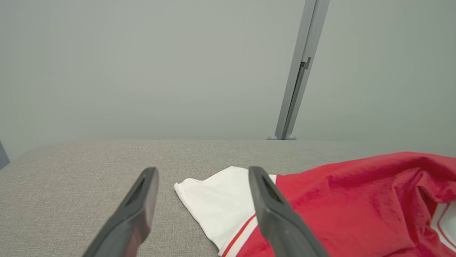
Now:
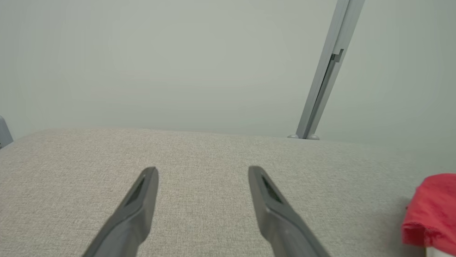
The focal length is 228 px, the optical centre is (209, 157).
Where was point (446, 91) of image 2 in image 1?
[405, 89]
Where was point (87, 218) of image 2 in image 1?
[97, 218]
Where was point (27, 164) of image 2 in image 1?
[36, 177]
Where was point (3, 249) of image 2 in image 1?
[30, 247]
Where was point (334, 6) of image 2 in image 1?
[300, 21]
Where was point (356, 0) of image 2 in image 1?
[319, 14]
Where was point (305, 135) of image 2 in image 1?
[283, 137]
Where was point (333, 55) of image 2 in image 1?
[302, 62]
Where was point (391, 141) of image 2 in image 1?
[361, 137]
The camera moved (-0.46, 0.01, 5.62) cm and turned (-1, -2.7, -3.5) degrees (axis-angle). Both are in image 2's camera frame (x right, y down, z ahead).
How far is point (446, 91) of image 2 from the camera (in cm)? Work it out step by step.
In image 1: (405, 89)
Lens distortion: too large to triangulate
Depth by eye ≈ 65.3 cm
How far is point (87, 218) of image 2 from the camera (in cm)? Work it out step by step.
In image 1: (97, 218)
Lens distortion: small
With the camera's turn undone = (97, 218) rotated by (1, 2.7, 3.5) degrees = (107, 206)
Parallax in x = 107 - 87 = 20 px
Pixels from centre = 107 - 209 = -102 px
Depth = (focal length * move right - pixels from centre * move ahead) / parallax = (228 * (-0.46) - (-102) * 5.62) / 20 = (-104.88 - (-573.24)) / 20 = 468.36 / 20 = 23.4 cm
